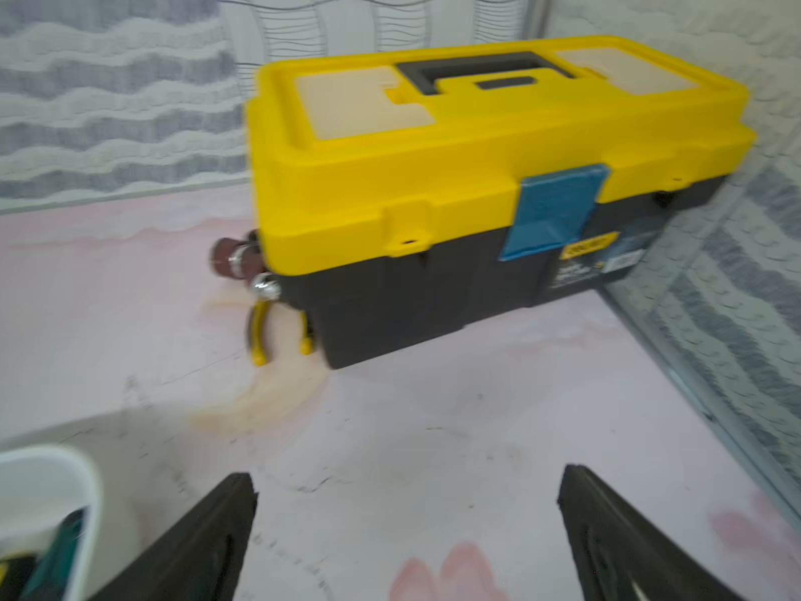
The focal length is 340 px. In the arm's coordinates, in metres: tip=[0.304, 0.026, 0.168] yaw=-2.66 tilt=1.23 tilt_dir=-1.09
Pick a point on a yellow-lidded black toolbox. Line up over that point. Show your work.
Yellow-lidded black toolbox: pixel (474, 172)
Where the gripper would land: (399, 571)
Gap right in the picture ~ 0.037 m
Gap up in the picture ~ 0.149 m
Picture right, in the arm's axes = (cos(yaw), sin(yaw)) = (cos(-2.66), sin(-2.66)) = (-0.886, -0.463)
Picture up, in the arm's axes = (-sin(yaw), cos(yaw)) = (0.463, -0.886)
Move = gap right * picture right + gap up * picture up = 0.037 * (-0.886, -0.463) + 0.149 * (0.463, -0.886) = (0.036, -0.149) m
Target = tip + move = (0.304, 0.026) + (0.036, -0.149) = (0.340, -0.123) m
Length of the move = sqrt(0.036**2 + (-0.149)**2) = 0.153 m
Lined up before moving (within 0.02 m)? 0.153 >= 0.02, so no
